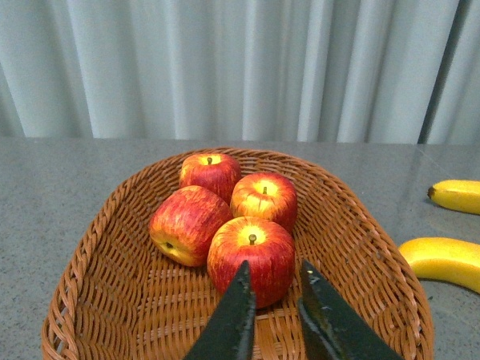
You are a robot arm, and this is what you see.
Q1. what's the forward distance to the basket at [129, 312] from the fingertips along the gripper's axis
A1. roughly 89 millimeters

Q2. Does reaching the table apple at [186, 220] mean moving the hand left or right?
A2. left

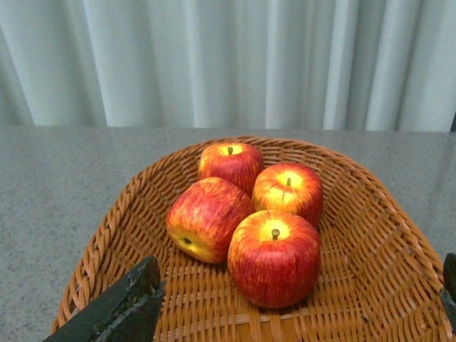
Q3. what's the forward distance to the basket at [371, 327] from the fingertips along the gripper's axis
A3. roughly 79 millimeters

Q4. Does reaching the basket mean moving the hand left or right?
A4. right

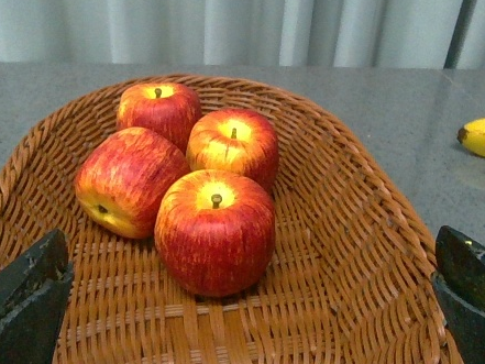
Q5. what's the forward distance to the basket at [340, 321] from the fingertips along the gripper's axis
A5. roughly 78 millimeters

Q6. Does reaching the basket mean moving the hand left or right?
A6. right

